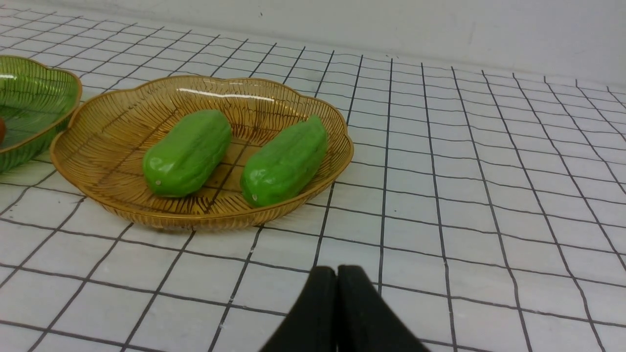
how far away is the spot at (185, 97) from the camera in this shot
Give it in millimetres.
475 millimetres
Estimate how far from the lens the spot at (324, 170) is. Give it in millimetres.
400 millimetres
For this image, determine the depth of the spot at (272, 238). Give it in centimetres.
34.5 centimetres
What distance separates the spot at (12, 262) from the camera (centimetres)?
30.0 centimetres
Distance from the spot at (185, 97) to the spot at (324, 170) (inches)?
7.2 inches
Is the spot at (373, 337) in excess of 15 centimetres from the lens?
Nope
